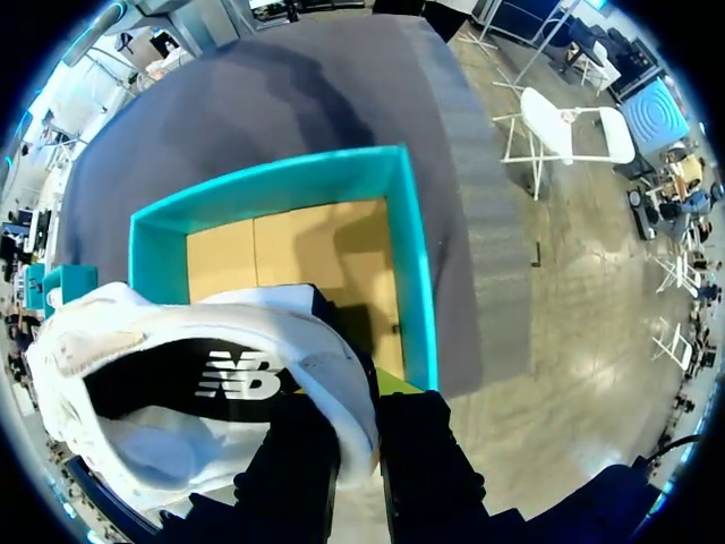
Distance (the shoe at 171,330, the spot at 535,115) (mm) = 1354
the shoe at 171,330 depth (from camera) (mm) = 71
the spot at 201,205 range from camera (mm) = 252
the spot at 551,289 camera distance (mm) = 1138
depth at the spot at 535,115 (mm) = 702
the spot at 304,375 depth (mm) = 70
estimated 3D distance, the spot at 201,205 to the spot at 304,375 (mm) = 291
